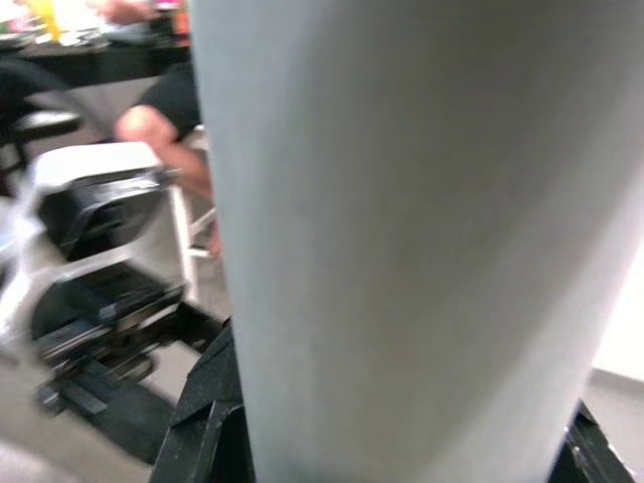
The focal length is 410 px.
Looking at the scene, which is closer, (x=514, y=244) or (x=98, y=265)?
(x=514, y=244)

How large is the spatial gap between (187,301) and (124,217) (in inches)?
2.02

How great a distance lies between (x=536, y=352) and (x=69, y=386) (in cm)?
15.7

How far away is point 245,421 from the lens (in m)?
0.07

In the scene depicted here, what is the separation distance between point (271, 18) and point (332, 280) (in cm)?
3.2

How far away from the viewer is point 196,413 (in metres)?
0.07

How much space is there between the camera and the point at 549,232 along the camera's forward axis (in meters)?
0.05

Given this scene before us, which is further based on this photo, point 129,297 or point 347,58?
point 129,297

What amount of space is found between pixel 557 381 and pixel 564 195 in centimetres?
2.6

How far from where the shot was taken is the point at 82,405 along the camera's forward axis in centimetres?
14.1

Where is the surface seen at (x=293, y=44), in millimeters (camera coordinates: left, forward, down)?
(3, 47, -22)

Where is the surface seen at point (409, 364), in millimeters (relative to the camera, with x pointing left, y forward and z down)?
(-11, 53, 17)

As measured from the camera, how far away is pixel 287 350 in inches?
2.23

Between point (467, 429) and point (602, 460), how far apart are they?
25mm

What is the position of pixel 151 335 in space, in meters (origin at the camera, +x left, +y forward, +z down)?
(0.079, 0.187, 0.046)

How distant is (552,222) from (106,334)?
169mm

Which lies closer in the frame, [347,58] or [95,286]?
[347,58]

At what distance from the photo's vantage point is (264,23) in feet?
0.16

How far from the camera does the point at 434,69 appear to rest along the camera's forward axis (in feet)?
0.15

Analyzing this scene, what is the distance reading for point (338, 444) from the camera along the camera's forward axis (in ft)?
0.20

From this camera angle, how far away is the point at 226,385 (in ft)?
0.23
